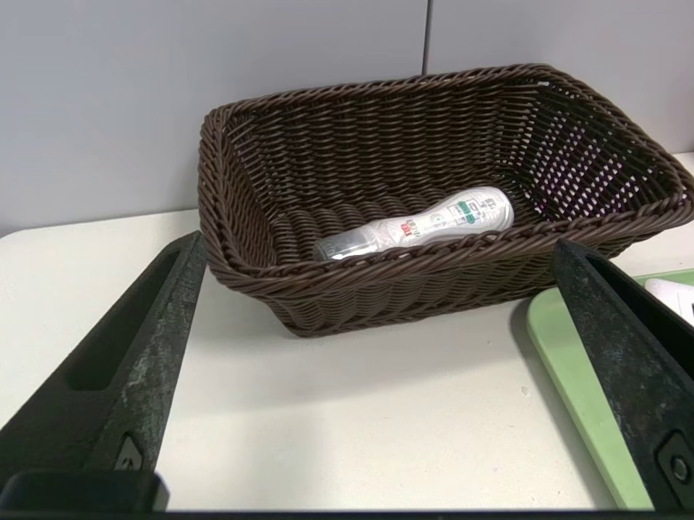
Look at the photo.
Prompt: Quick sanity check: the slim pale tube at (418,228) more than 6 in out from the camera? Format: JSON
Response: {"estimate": true}

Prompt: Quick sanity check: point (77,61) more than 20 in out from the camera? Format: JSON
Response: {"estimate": false}

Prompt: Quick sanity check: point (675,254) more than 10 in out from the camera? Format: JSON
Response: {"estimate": true}

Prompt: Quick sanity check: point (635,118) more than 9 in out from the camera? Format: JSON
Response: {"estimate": true}

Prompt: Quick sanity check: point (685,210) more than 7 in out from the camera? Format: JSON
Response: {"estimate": true}

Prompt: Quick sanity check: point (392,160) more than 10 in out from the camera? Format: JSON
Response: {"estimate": true}

